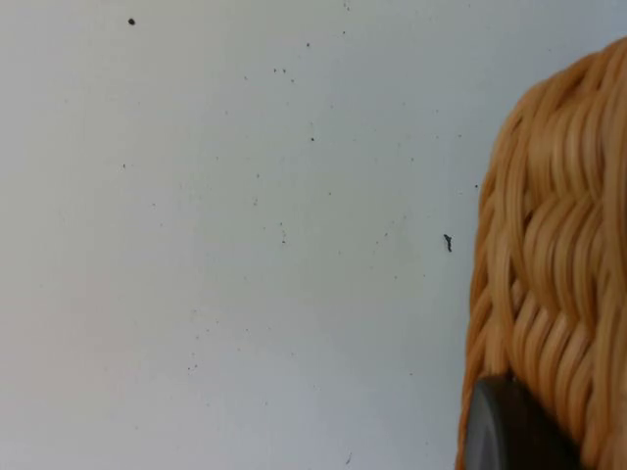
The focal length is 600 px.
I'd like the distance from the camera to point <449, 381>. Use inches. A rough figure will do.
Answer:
Approximately 12 in.
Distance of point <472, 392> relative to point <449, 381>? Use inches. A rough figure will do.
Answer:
Approximately 7 in.
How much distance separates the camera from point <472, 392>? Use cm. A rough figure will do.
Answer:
Approximately 12 cm.
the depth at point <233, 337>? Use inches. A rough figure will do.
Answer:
Approximately 10 in.
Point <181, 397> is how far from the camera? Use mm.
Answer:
Approximately 240 mm.
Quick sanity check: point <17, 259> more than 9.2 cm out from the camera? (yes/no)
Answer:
Yes.
